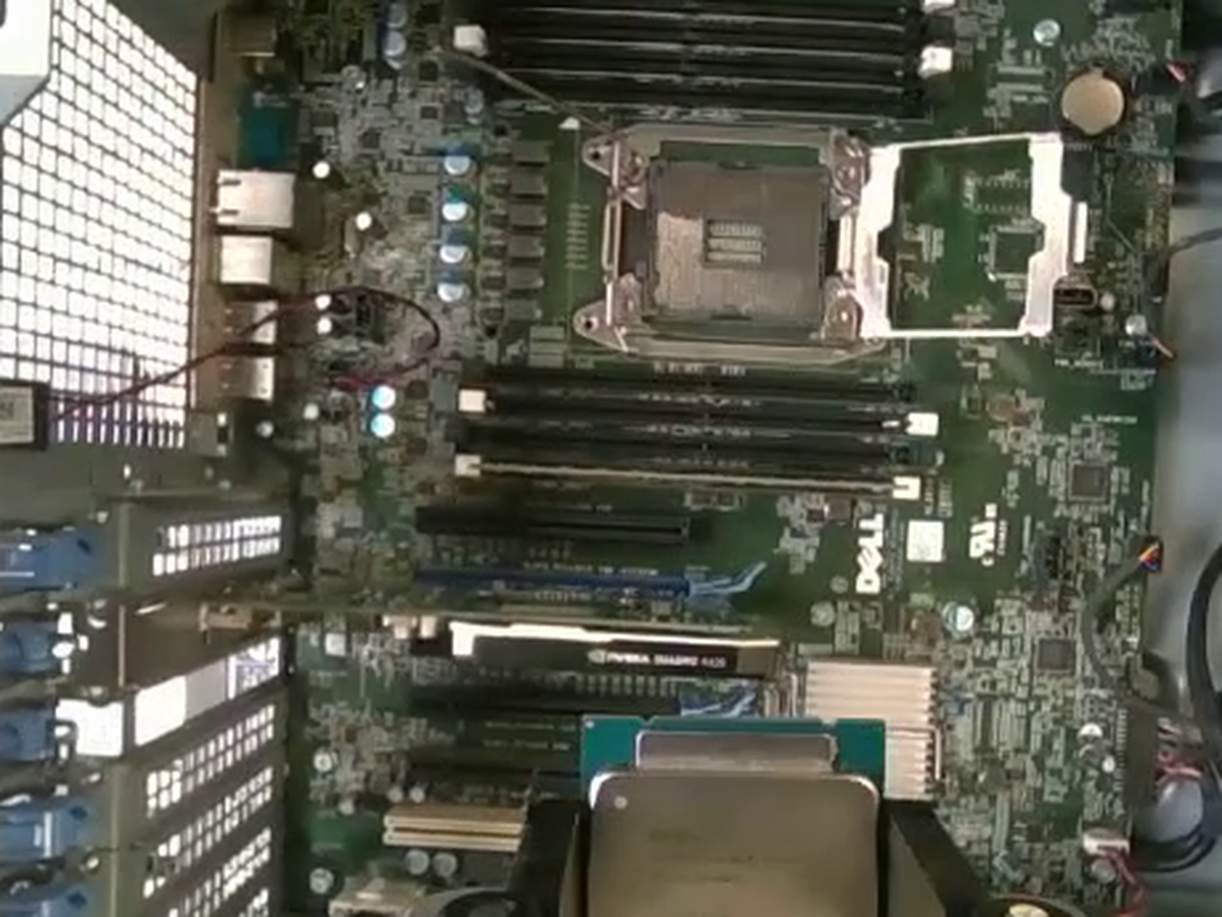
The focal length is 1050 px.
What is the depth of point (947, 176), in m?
0.345
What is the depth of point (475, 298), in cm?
34.7
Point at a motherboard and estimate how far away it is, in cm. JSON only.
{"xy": [735, 353], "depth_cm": 34.6}
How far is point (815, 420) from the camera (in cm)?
34.4
